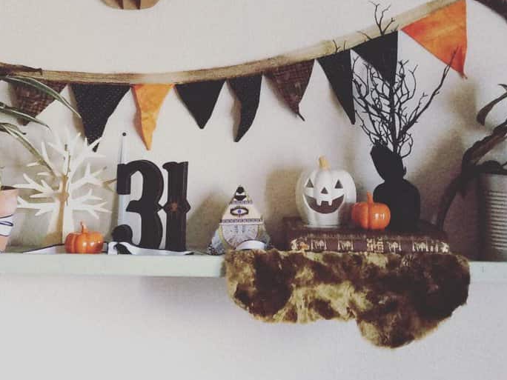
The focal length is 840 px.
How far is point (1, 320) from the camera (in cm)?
115.7
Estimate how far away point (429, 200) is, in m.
1.159
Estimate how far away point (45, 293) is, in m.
1.157
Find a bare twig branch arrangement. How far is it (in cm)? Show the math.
Position in the image: (390, 97)
Edge pixels: (376, 4), (403, 158)
Span in pixels = sqrt((403 - 376)**2 + (158 - 4)**2) = 156 px
Real span ~ 21.7 cm
Depth = focal length * real span / span in pixels = 840 * 21.7 / 156 = 116.8 cm
